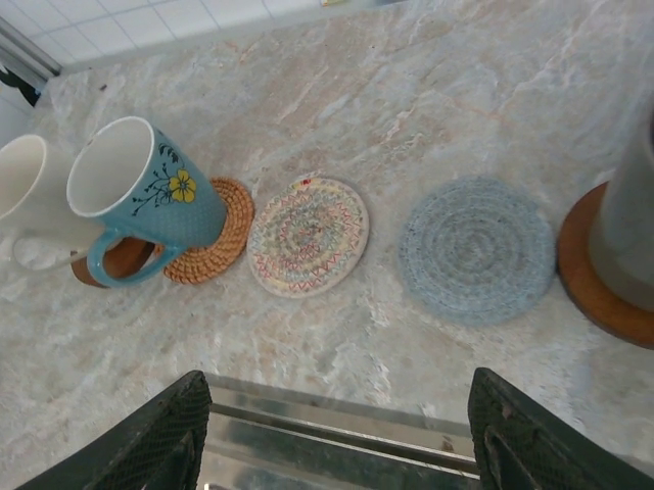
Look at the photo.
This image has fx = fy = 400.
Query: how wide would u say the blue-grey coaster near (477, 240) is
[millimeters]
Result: 104 mm
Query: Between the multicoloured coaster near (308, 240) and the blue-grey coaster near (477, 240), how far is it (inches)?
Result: 5.1 in
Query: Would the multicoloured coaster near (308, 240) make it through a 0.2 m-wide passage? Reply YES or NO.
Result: YES
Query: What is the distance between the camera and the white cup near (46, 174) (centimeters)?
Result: 30.8 cm
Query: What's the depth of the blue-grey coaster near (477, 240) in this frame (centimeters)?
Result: 27.3 cm
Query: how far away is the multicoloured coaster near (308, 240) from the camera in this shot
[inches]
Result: 12.7 in
